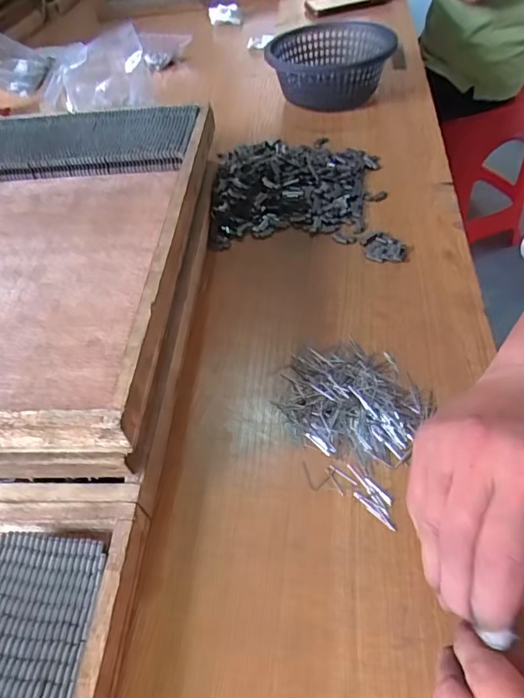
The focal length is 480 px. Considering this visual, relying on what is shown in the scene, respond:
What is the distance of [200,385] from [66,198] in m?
0.224

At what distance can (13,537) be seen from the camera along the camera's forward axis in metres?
0.273

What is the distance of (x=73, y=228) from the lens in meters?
0.408

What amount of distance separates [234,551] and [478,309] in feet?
0.879

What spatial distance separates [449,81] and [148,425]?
1.192m

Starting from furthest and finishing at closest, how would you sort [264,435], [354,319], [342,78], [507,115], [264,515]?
[507,115], [342,78], [354,319], [264,435], [264,515]

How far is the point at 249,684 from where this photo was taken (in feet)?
0.789

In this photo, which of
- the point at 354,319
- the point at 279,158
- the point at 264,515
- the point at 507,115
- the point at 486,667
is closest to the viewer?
the point at 486,667

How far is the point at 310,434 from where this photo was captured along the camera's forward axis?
33.0 centimetres

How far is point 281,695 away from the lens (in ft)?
0.775

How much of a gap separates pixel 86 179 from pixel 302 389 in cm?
29.9

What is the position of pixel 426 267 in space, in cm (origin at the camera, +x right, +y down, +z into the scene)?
(14.8, -7.3, 43.2)

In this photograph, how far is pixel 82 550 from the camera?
0.869 feet

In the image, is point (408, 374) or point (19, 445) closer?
point (19, 445)

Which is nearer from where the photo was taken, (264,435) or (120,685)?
(120,685)

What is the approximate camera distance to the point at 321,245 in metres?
0.468

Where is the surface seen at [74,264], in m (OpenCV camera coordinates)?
(-0.146, -0.066, 0.375)

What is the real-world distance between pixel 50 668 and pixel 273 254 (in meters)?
0.362

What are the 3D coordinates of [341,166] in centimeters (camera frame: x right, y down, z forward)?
(8.8, -20.2, 53.1)

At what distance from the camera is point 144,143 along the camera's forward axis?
0.457 metres

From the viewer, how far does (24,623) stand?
0.809 ft

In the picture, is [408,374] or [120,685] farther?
[408,374]

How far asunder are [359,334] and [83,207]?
26.7 cm
